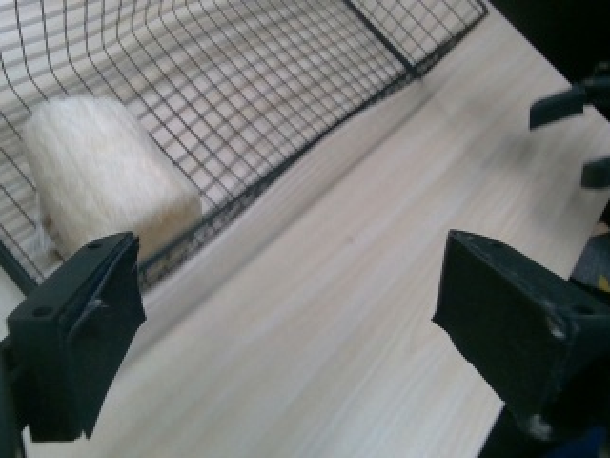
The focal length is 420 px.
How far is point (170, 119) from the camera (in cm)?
27.4
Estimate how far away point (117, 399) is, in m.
0.203
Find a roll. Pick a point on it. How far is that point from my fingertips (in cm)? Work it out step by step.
Where the fingertips would meet: pixel (285, 256), depth: about 11.4 cm
Roll: pixel (103, 180), depth: about 17.3 cm
Ahead = object depth - fingertip depth = 17.3 - 11.4 = 5.9 cm
Right of the fingertips: about -7.1 cm
Down from the fingertips: about -2.8 cm
Distance = sqrt(ahead^2 + right^2 + down^2) = sqrt(5.9^2 + (-7.1)^2 + (-2.8)^2) = 9.6 cm
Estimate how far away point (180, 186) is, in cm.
18.1
